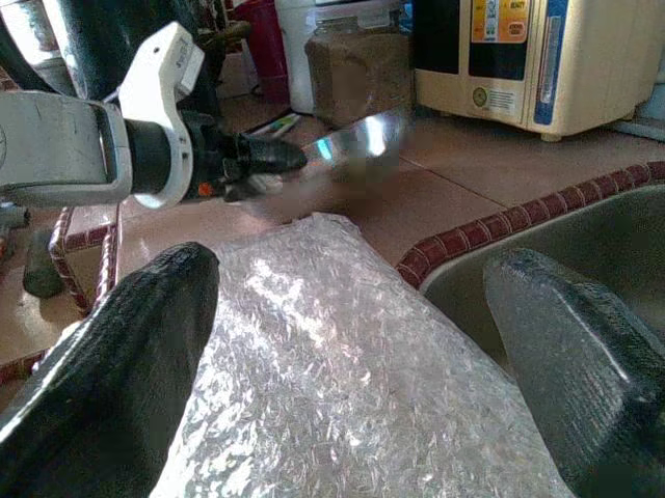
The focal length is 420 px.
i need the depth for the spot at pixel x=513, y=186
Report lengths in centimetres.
The spot at pixel x=513, y=186 sits about 34.6 cm away.

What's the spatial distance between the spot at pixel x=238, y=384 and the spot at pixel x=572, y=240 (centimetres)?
Approximately 29.5 cm.

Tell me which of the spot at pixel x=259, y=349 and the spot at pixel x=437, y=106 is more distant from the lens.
Probably the spot at pixel x=437, y=106.

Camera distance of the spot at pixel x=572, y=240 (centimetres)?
33.2 cm or so.

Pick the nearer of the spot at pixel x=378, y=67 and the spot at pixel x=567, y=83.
That would be the spot at pixel x=567, y=83.

